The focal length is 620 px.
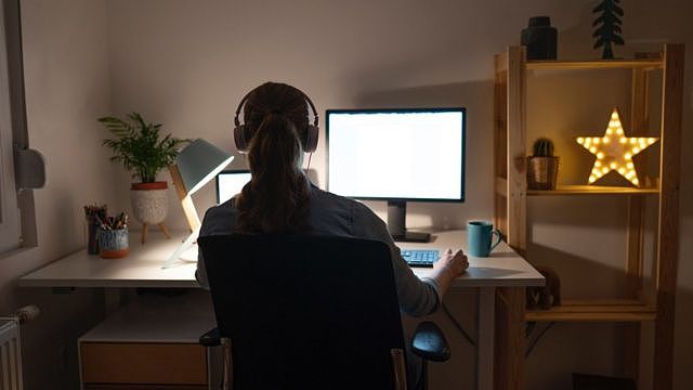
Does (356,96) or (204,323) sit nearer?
(204,323)

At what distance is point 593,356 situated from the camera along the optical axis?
2.53 meters

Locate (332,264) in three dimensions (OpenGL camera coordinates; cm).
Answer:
(-3, -14, -122)

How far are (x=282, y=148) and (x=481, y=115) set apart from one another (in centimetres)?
130

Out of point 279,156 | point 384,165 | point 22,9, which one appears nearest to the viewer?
point 279,156

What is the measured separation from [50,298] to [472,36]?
1794 millimetres

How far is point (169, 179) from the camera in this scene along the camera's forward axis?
2555mm

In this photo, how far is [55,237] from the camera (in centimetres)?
212

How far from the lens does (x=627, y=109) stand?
7.78 ft

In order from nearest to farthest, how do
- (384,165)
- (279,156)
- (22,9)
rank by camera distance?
(279,156)
(22,9)
(384,165)

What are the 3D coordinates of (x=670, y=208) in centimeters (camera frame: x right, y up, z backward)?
(109, -5, -208)

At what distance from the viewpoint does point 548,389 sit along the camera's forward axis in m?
2.57

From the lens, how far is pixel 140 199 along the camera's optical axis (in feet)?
7.49

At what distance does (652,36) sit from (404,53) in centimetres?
93

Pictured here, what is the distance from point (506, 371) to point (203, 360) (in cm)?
109

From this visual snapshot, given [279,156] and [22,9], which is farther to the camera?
[22,9]

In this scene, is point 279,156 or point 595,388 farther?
point 595,388

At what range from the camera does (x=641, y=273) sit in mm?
2424

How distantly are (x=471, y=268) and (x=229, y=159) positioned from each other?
86cm

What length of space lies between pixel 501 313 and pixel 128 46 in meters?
1.83

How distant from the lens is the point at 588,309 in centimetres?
227

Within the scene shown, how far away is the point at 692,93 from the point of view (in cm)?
235

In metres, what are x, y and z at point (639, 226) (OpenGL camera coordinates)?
(1.13, -0.12, -2.41)
